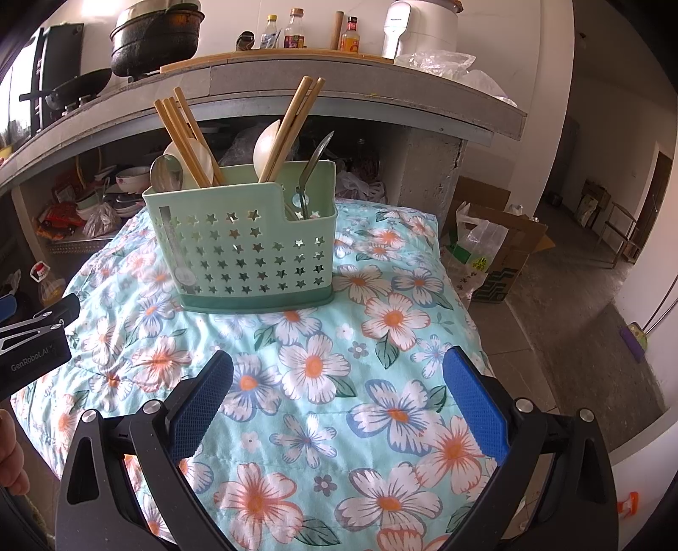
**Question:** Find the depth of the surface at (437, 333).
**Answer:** 25.0 cm

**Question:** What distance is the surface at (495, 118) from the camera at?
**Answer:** 36.7 cm

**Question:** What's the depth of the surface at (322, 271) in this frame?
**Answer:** 26.3 cm

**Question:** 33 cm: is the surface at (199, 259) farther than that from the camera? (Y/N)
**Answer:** N

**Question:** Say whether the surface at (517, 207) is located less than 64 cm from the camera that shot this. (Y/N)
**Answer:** N

